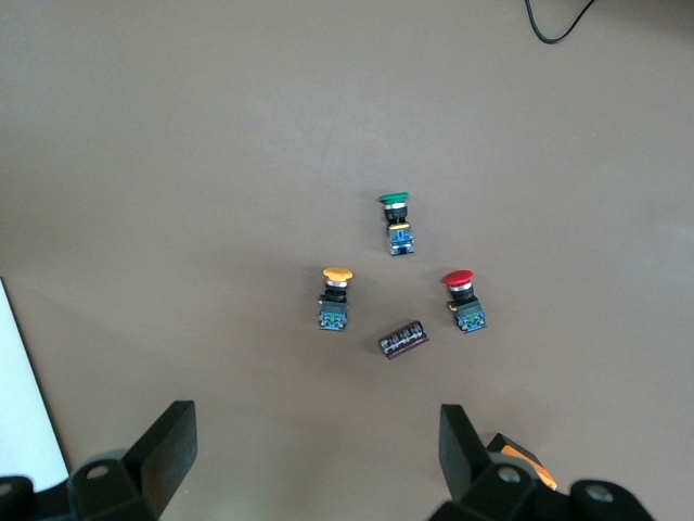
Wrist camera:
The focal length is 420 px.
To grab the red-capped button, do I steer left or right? right
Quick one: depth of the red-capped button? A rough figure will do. 55cm
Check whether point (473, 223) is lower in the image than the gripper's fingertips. no
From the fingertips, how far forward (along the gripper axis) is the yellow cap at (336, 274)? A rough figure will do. 38cm
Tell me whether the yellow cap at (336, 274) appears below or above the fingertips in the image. above
